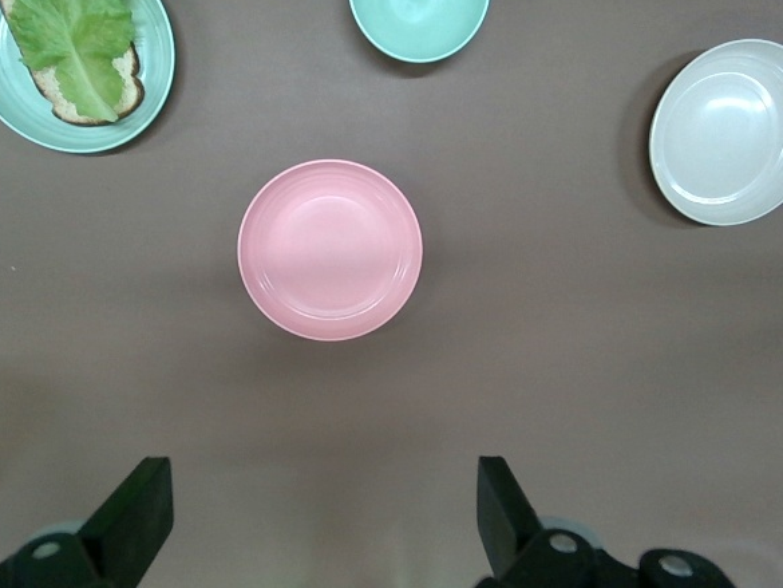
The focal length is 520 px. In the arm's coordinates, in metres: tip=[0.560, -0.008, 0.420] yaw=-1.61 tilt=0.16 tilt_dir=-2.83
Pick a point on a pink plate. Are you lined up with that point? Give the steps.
Pink plate: pixel (329, 236)
Going straight down, the gripper lands at: (327, 237)
Error right in the picture ≈ 0.003 m
Error up in the picture ≈ 0.001 m
Picture right, in the arm's axes = (cos(yaw), sin(yaw)) = (cos(-1.61), sin(-1.61)) = (-0.039, -0.999)
Picture up, in the arm's axes = (-sin(yaw), cos(yaw)) = (0.999, -0.039)
Move = error right × picture right + error up × picture up = 0.003 × (-0.039, -0.999) + 0.001 × (0.999, -0.039) = (0.001, -0.003) m
New position = tip + move = (0.560, -0.008) + (0.001, -0.003) = (0.561, -0.011) m
Distance to move = √(0.001² + (-0.003)²) = 0.003 m
Lined up (within 0.02 m)? 0.003 < 0.02, so yes
